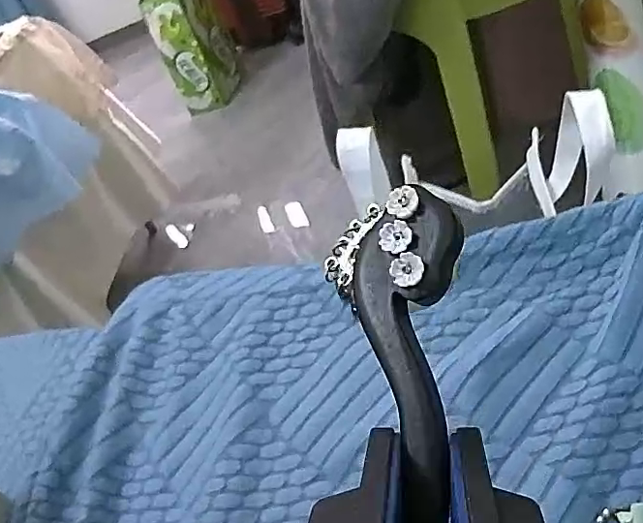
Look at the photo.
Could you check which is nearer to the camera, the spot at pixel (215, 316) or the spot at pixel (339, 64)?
spot at pixel (215, 316)

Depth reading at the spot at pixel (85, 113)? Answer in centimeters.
85.3

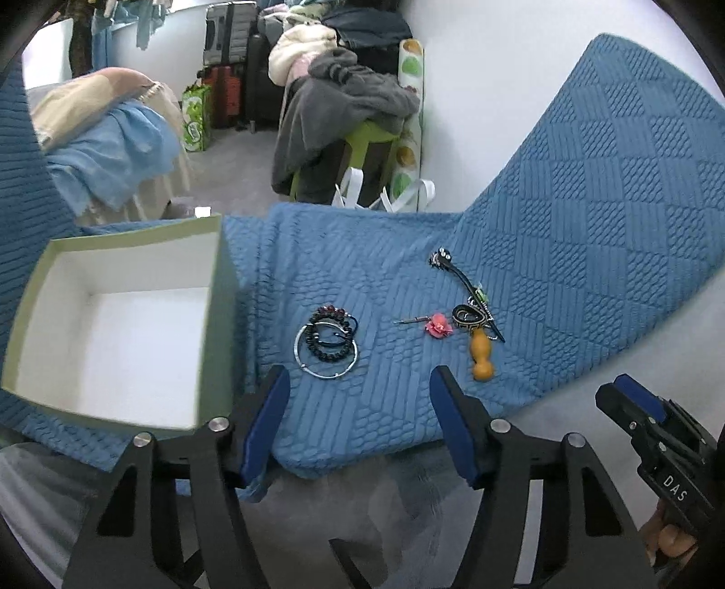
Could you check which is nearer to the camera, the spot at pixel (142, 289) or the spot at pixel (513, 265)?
spot at pixel (142, 289)

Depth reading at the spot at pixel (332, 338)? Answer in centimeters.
30.4

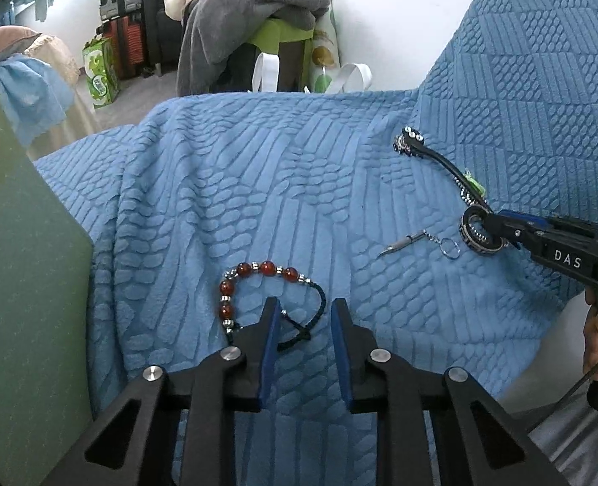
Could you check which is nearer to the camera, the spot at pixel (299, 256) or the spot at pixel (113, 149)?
spot at pixel (299, 256)

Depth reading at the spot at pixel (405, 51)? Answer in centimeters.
40.9

